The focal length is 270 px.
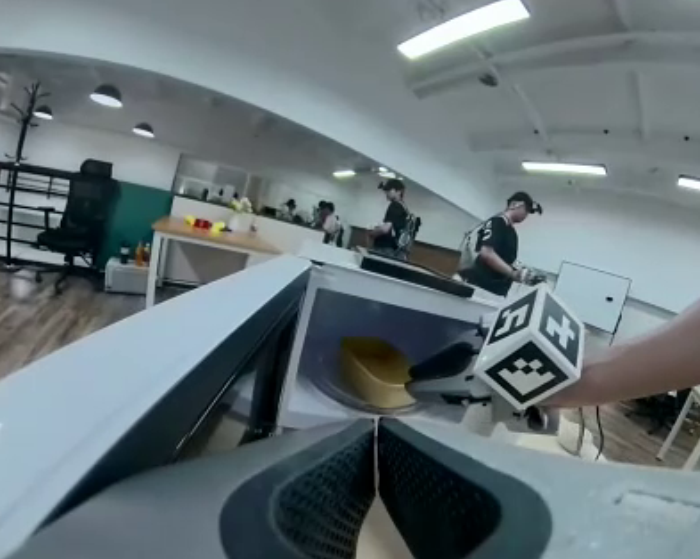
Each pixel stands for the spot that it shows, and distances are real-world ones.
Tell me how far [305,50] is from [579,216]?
5.00 m

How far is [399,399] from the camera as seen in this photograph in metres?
0.40

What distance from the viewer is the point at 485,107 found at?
3.35 m

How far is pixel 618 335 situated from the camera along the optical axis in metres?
3.04

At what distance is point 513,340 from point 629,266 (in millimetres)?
5176

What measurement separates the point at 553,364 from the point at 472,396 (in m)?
0.09

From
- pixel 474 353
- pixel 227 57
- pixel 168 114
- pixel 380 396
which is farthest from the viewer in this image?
pixel 168 114

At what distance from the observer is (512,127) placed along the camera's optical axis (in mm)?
3487

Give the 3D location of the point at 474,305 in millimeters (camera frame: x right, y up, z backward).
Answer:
(168, -35, -340)

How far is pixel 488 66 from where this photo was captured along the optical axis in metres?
1.97

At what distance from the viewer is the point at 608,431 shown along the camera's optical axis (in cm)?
179.5

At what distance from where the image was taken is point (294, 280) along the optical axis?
0.689 feet

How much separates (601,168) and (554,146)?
3.988 feet

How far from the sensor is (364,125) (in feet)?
11.03

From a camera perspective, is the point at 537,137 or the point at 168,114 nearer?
the point at 537,137

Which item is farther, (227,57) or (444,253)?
(444,253)

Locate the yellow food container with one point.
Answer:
[376, 372]

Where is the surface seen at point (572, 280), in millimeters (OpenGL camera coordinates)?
(3660, -5, -3609)
